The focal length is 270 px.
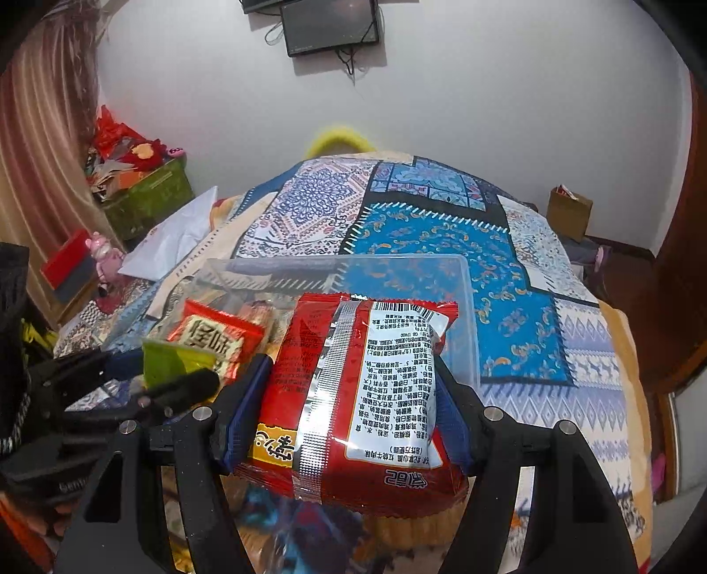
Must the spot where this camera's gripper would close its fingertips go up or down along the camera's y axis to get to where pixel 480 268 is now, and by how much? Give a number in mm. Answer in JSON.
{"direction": "up", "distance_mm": 65}

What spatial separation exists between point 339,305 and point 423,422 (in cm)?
6.6

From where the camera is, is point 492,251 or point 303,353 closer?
point 303,353

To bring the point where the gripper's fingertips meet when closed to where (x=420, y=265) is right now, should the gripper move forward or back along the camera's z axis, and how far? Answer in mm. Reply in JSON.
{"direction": "forward", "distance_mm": 81}

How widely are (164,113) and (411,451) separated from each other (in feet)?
6.194

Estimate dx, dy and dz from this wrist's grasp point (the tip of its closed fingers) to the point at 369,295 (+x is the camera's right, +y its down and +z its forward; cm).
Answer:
(2.3, -3.4, 15.3)

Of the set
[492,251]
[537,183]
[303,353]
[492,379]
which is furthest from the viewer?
[537,183]

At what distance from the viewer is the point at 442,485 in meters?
0.068

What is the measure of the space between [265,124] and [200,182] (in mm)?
608

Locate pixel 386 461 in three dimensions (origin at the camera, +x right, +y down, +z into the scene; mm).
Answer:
(13, 52, 72)

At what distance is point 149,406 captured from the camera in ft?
0.296

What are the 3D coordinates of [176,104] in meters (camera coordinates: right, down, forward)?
(-0.970, -1.087, 1.064)

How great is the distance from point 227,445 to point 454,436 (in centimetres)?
6.7

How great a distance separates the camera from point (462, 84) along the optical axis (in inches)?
32.30

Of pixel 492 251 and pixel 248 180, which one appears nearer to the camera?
pixel 492 251

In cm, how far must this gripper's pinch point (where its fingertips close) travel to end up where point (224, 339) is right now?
12.7

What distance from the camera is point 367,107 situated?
39.60 inches

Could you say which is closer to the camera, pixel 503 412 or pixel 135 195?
pixel 503 412

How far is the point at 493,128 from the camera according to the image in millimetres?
922

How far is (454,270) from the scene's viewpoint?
0.651 ft

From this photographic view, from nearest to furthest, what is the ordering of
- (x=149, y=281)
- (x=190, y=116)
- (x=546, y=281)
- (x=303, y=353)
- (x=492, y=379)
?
(x=303, y=353) → (x=492, y=379) → (x=546, y=281) → (x=149, y=281) → (x=190, y=116)

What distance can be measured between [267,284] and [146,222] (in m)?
1.065

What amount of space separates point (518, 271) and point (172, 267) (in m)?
0.853

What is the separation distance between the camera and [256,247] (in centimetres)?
38.9

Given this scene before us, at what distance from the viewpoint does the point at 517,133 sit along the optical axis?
894mm

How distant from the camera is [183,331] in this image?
19.5 centimetres

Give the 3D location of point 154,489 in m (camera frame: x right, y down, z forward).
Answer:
(-0.055, 0.057, 0.049)
